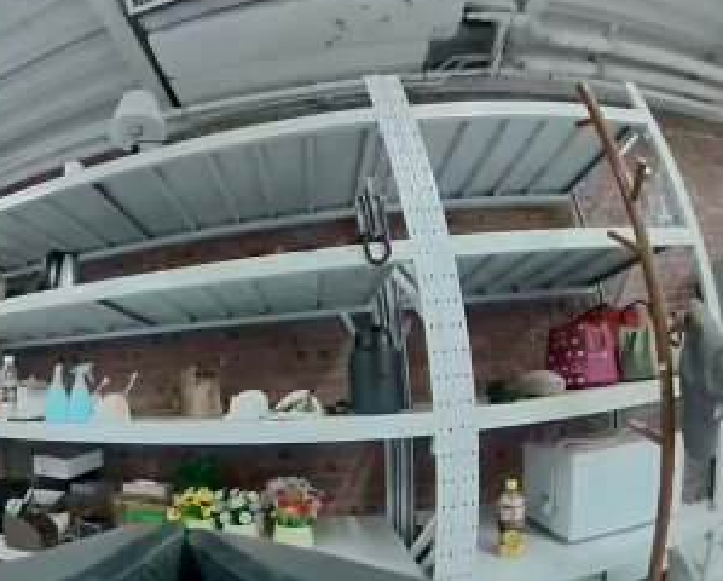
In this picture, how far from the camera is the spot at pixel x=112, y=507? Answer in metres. 0.986 m.
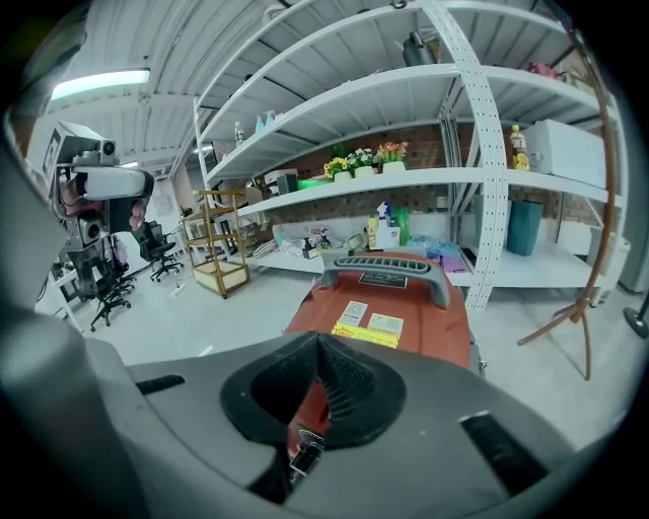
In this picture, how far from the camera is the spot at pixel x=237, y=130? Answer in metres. 0.837 m.
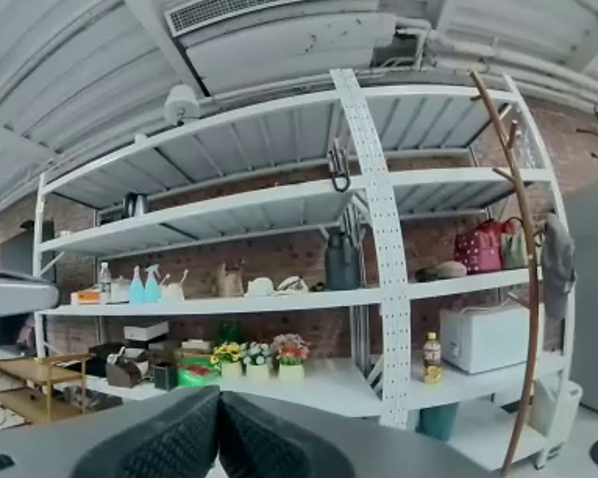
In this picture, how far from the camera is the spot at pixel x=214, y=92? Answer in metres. 1.650 m.
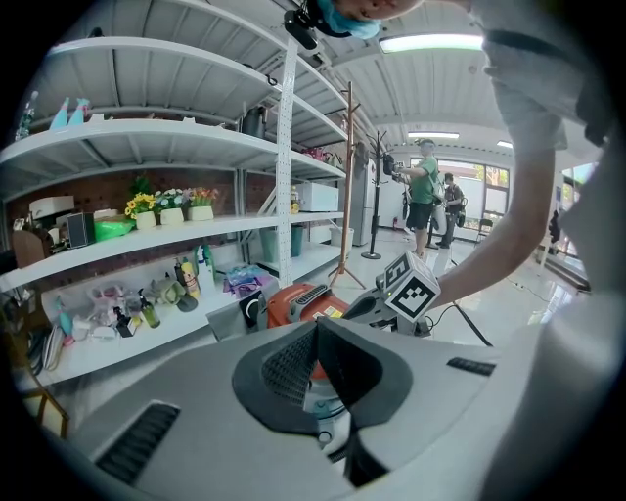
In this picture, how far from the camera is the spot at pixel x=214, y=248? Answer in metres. 1.125 m.
